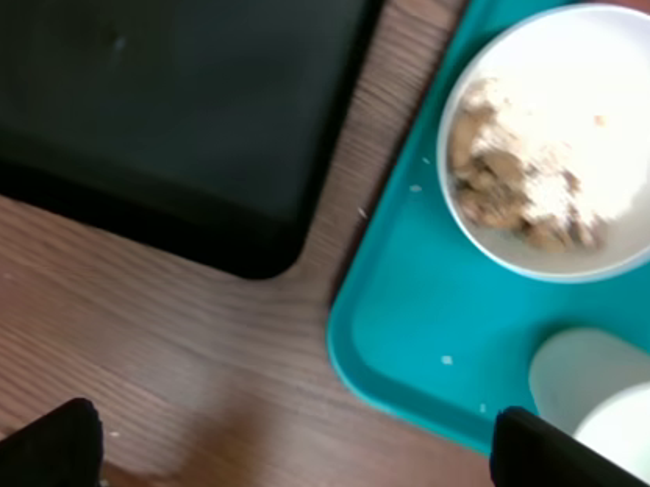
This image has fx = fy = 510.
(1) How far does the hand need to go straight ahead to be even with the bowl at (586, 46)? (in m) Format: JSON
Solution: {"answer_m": 0.174}
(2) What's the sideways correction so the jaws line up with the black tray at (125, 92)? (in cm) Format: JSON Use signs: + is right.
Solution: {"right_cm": -9.6}
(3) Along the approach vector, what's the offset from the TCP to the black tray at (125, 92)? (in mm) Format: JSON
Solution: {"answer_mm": 221}
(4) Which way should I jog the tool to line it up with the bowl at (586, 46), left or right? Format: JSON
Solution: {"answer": "right"}
